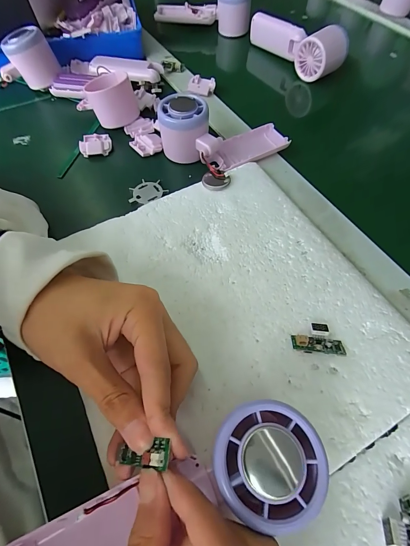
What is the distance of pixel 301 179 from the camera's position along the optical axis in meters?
0.313

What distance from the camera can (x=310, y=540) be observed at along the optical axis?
0.538ft

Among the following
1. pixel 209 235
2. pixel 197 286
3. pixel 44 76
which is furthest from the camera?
pixel 44 76

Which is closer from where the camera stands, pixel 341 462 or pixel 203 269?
pixel 341 462

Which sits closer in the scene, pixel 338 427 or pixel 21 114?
pixel 338 427

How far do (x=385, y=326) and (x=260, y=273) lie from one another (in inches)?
4.23

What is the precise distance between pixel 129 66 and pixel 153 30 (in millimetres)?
168

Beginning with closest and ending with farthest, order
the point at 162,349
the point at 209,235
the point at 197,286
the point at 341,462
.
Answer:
the point at 162,349
the point at 341,462
the point at 197,286
the point at 209,235

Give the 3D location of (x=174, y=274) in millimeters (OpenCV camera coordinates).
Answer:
(-27, 1, 248)

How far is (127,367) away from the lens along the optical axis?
192 mm

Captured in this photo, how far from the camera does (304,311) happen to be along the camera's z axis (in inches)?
9.05

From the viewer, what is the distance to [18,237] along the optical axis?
0.187 meters

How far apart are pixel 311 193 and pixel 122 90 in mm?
252

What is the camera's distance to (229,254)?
25.9 centimetres

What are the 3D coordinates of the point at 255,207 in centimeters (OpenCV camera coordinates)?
(5.2, -6.7, 28.4)

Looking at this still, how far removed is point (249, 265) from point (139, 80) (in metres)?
0.329

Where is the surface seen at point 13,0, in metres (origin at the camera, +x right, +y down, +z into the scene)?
(-0.249, -0.355, 0.361)

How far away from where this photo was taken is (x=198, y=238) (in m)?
0.271

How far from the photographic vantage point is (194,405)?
19.7 cm

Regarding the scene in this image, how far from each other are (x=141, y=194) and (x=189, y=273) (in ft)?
0.398

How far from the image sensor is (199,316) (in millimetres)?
229

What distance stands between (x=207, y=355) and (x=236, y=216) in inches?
5.49

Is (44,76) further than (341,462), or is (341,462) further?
(44,76)
